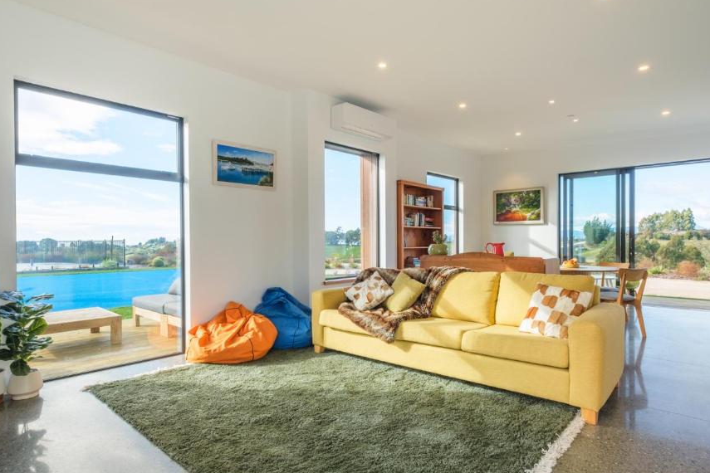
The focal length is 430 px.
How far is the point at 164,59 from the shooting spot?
4270mm

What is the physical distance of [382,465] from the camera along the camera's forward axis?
210 centimetres

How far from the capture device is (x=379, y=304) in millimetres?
4096

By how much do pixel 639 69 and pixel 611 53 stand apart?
611mm

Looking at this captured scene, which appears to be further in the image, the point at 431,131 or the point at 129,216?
the point at 431,131

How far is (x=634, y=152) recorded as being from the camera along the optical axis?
7.27 metres

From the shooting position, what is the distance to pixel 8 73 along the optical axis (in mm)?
3375

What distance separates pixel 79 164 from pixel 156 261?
1095 mm

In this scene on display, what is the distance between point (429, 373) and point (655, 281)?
5929mm

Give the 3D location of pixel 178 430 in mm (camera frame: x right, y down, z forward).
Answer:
(-1038, 1142, 2563)

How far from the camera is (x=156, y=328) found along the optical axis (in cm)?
438

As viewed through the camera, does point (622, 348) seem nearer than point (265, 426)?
No

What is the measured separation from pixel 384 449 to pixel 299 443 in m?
0.47

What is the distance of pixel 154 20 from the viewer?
3626mm

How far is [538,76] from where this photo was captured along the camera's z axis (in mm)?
4688

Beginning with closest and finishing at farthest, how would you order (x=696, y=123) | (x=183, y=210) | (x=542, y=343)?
(x=542, y=343), (x=183, y=210), (x=696, y=123)

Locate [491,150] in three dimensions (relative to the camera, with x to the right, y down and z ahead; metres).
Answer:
(2.69, -1.69, 8.50)

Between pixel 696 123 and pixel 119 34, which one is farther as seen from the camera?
pixel 696 123

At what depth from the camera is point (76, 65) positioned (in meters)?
3.71

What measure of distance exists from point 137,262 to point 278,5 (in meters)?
2.65

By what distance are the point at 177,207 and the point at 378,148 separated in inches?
113

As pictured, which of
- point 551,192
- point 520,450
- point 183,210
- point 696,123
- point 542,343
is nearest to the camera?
point 520,450

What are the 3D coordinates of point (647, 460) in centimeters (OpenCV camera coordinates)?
(149, 114, 214)
